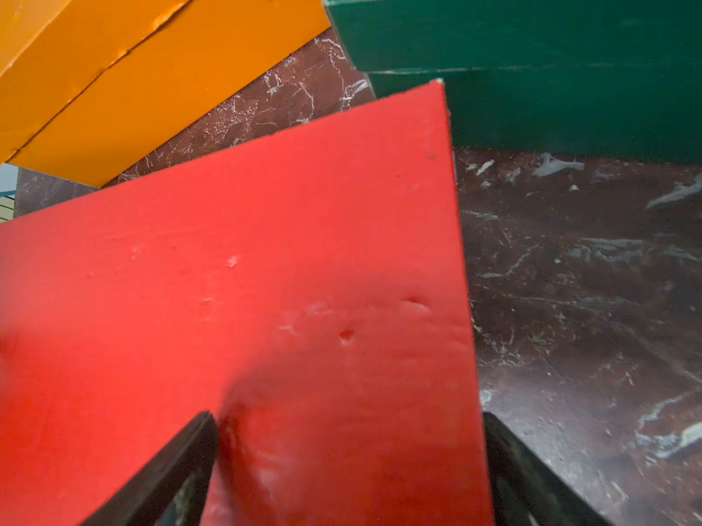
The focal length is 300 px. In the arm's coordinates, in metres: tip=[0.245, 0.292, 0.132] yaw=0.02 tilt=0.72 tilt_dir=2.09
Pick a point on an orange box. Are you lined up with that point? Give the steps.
Orange box: at (70, 83)
Going straight down, the gripper lands at: (344, 427)
Error right in the image ≈ -0.237 m
Error up in the image ≈ 0.194 m
Image right, in the arm's axes = (cos(yaw), sin(yaw)) = (cos(0.02), sin(0.02)) = (1.000, 0.020)
Image up, in the arm's axes = (-sin(yaw), cos(yaw)) = (-0.020, 1.000)
Move = error right × image right + error up × image up = -0.237 × (1.000, 0.020) + 0.194 × (-0.020, 1.000) = (-0.241, 0.189) m
New position = tip + move = (0.245, 0.292) + (-0.241, 0.189) = (0.004, 0.481) m
Length of the move = √((-0.241)² + 0.189²) = 0.306 m
Lined up (within 0.02 m)? 0.306 ≥ 0.02, so no
